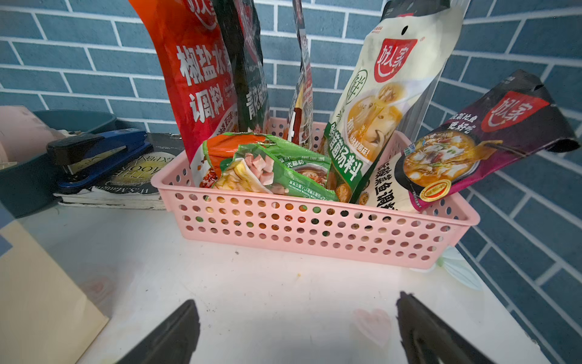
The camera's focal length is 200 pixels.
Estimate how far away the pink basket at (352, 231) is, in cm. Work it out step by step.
True size: about 31.9 cm
Opposite edges: (159, 191), (461, 237)
Apparent size = sqrt((461 - 159)^2 + (237 - 191)^2) = 305 px
Distance = focal length * true size / apparent size = 200 * 31.9 / 305 = 20.9 cm
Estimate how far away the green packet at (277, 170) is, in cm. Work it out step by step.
True size: about 5.1 cm
Opposite edges: (275, 193), (281, 139)
Apparent size = sqrt((281 - 275)^2 + (193 - 139)^2) = 54 px
Distance = focal length * true size / apparent size = 200 * 5.1 / 54 = 18.9 cm
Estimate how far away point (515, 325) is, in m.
0.209
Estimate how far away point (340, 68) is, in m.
0.414
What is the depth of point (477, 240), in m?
0.316
